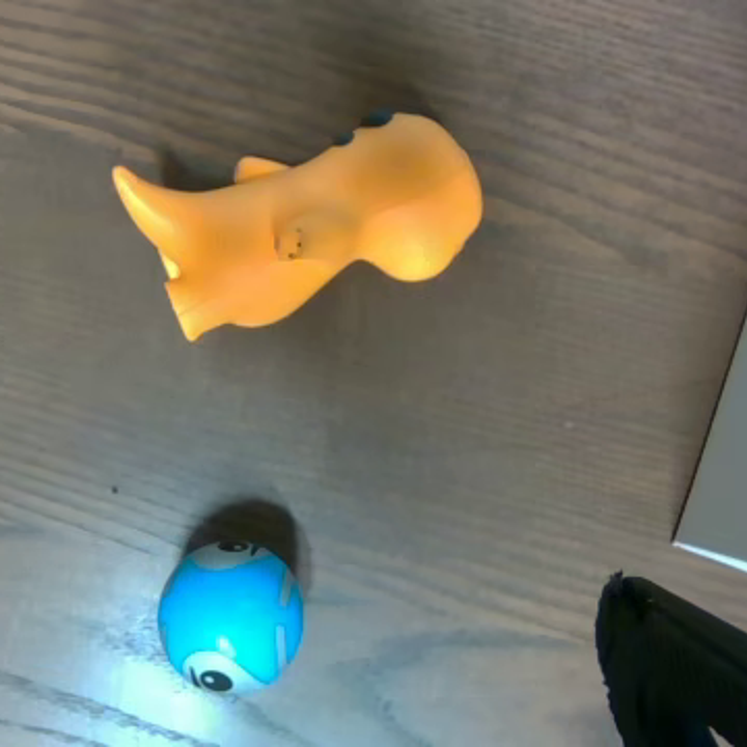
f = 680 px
If the blue ball were pulled directly toward the yellow toy, would it move to the right or left in the image?

Right

Loading items starting from the right side of the image, is the yellow toy loaded before or after the blue ball?

Before

